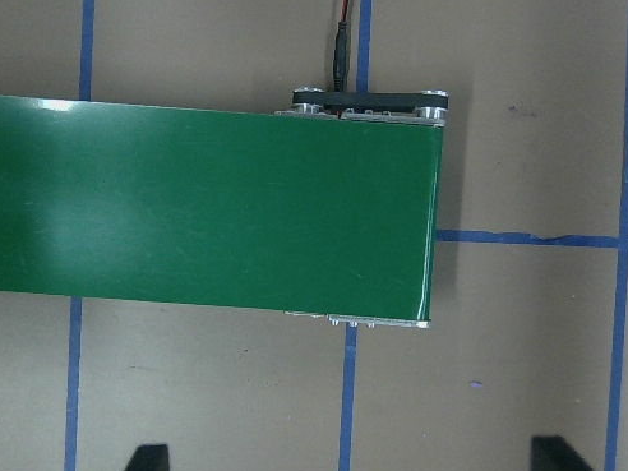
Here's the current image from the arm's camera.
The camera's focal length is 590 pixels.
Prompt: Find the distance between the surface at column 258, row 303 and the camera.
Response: Maybe 450 millimetres.

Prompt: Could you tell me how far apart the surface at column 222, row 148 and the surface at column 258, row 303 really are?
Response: I get 121 millimetres.

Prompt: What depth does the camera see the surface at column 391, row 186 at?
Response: That's 451 millimetres.

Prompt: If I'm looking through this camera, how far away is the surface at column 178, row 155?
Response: Somewhere near 447 millimetres.

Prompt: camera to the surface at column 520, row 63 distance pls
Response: 520 millimetres, roughly.

